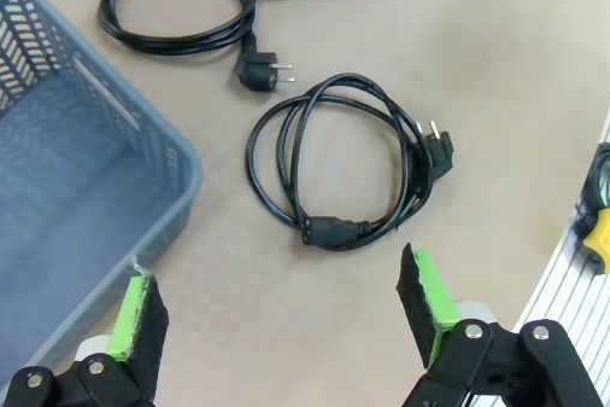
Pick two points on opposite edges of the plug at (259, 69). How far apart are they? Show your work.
Real size ≈ 4.0 cm
Endpoints: (246, 86), (273, 53)
Size in the image = sqrt((273 - 246)^2 + (86 - 53)^2) = 43 px
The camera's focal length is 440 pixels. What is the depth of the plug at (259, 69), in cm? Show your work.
Distance from the camera = focal length * real size / size in the image = 440 * 4.0 / 43 = 40.9 cm
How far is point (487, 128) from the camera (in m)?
0.445
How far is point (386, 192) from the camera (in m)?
0.403
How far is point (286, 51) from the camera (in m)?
0.428
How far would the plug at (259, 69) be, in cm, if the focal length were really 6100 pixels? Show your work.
Distance from the camera = focal length * real size / size in the image = 6100 * 4.0 / 43 = 567.4 cm
